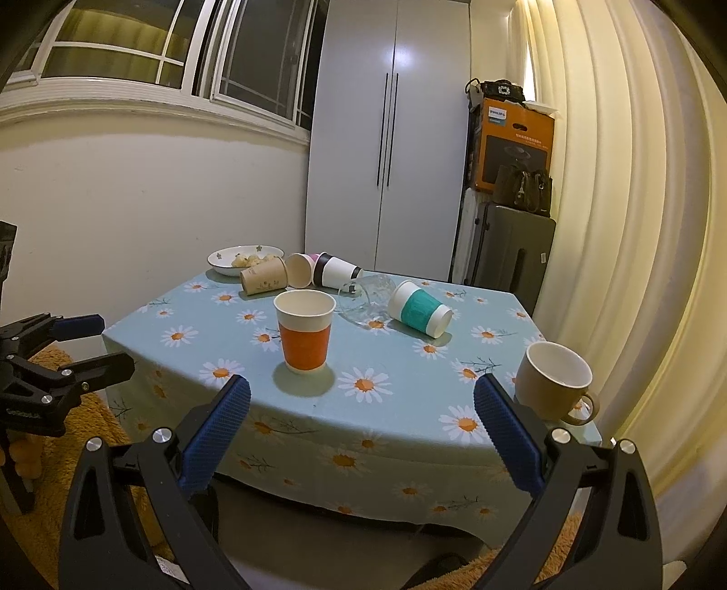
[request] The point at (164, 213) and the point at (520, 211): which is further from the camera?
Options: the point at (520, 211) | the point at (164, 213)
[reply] the point at (520, 211)
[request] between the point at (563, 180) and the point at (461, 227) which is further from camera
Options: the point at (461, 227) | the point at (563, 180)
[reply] the point at (461, 227)
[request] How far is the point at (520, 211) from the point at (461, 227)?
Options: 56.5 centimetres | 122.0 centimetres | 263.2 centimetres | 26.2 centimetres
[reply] 56.5 centimetres
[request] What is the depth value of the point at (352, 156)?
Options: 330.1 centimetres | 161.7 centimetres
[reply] 161.7 centimetres
